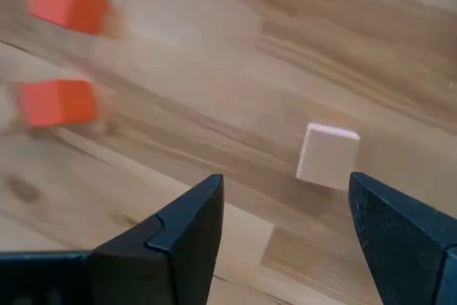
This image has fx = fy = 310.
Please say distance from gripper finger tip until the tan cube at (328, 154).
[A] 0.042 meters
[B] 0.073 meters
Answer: [B] 0.073 meters
